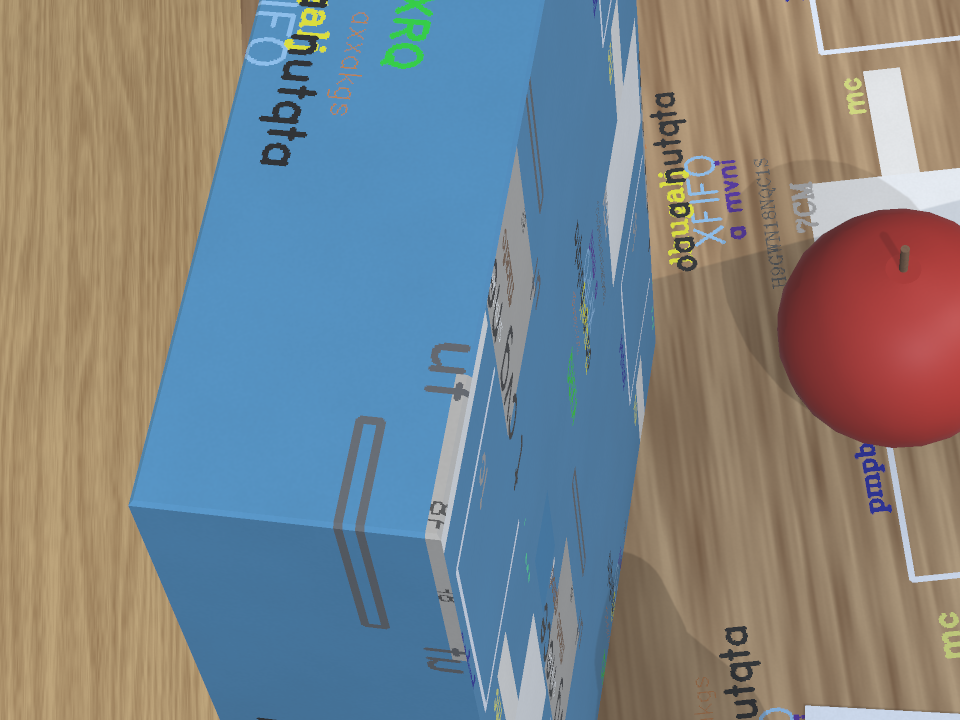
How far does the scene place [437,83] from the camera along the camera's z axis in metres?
0.506

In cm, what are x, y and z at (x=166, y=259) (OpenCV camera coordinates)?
(-19.4, -6.2, 164.8)

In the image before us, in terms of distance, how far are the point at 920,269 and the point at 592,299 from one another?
141mm

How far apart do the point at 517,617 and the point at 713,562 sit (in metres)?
0.218

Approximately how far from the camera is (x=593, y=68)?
0.598 metres

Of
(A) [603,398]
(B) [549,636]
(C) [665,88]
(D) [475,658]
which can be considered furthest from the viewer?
(C) [665,88]

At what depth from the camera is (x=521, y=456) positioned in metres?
0.545

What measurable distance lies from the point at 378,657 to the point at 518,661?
0.238 ft

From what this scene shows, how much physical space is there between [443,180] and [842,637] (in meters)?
0.306

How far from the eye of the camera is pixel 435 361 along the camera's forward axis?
474mm

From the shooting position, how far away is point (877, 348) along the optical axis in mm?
739

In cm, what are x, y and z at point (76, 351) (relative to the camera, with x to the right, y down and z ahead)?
(-24.5, -0.5, 161.9)

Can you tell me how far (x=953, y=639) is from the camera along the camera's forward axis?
29.69 inches

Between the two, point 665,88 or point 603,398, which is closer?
point 603,398

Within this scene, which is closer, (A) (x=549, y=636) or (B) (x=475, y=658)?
(B) (x=475, y=658)

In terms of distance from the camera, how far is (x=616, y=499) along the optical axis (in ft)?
2.435

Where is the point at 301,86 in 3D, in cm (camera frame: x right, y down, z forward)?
(-3.4, -5.2, 50.8)

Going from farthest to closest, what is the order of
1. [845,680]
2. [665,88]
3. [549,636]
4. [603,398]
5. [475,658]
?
1. [665,88]
2. [845,680]
3. [603,398]
4. [549,636]
5. [475,658]

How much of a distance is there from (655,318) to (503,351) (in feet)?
1.031

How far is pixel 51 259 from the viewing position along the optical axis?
5.432 ft

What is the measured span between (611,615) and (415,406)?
0.990ft

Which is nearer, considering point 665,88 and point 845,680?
point 845,680

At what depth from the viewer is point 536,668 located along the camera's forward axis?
60.3 centimetres
